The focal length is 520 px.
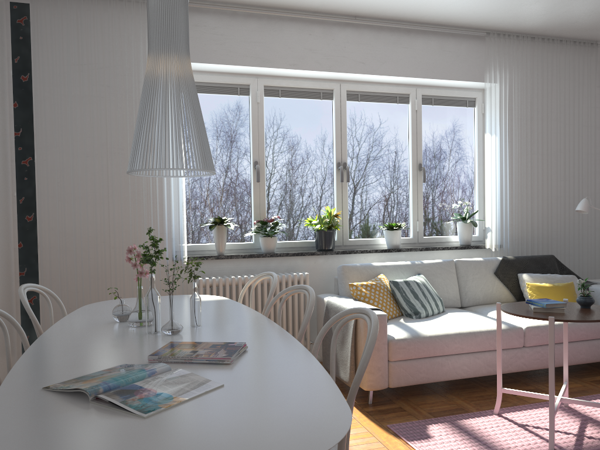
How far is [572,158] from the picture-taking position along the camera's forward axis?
16.5 feet

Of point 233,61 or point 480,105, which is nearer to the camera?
point 233,61

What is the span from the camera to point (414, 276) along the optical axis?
13.5 feet

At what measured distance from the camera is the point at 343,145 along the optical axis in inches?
184

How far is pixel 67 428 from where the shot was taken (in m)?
1.11

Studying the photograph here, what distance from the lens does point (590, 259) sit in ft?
16.8

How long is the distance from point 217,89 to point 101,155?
1134 millimetres

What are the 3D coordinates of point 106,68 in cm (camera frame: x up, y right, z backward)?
(121, -142, -381)

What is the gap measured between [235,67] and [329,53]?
31.8 inches

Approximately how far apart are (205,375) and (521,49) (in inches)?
181

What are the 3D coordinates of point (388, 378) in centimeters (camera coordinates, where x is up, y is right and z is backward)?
(-93, 57, -336)

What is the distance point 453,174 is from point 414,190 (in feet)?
1.55

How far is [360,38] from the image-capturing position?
14.6 feet

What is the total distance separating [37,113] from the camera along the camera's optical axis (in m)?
3.66

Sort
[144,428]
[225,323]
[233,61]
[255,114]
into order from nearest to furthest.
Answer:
[144,428] → [225,323] → [233,61] → [255,114]

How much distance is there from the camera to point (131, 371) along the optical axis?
143 cm

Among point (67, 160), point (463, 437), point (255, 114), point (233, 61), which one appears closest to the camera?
point (463, 437)

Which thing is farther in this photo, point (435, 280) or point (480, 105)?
point (480, 105)

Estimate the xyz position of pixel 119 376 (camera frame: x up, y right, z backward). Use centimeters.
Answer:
(-38, -48, -138)

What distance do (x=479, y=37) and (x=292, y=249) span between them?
2611 millimetres

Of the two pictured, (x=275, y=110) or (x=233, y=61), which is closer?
(x=233, y=61)

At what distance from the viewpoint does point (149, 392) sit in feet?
4.25

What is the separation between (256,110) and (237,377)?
331 cm
